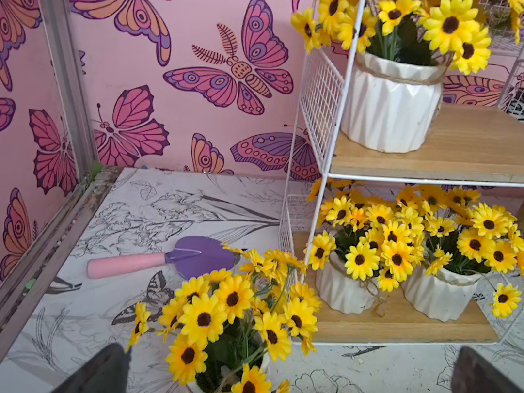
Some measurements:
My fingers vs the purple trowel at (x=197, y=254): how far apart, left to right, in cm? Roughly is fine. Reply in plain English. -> The lateral offset of the purple trowel at (x=197, y=254) from the gripper fingertips is 14 centimeters to the left.
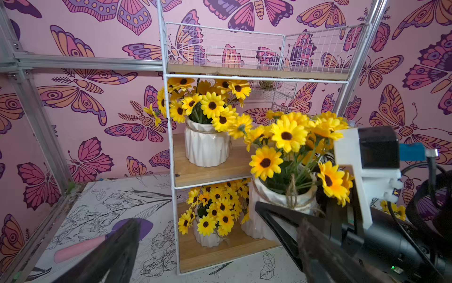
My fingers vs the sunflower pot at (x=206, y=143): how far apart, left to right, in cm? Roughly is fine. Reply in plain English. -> The lateral offset of the sunflower pot at (x=206, y=143) from the gripper fingertips is 2 centimeters to the left.
